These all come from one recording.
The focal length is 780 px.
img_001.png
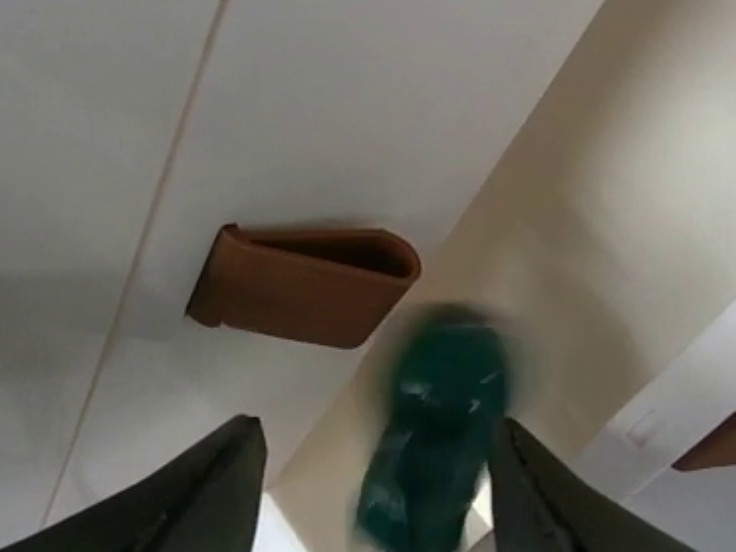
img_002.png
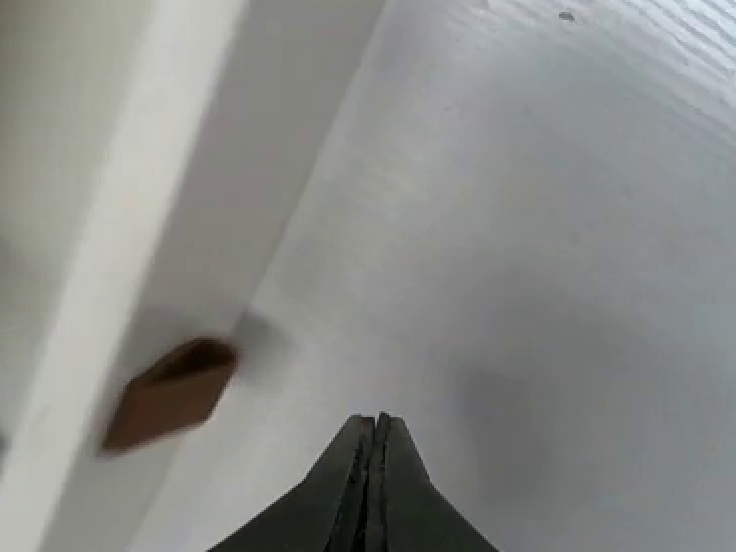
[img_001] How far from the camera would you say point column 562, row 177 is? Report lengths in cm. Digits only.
22.5
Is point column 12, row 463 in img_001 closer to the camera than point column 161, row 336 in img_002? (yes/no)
Yes.
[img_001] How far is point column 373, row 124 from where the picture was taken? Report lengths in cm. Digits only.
12.3
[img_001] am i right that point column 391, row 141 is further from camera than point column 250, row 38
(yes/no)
Yes.
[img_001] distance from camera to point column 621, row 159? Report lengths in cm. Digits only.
21.2
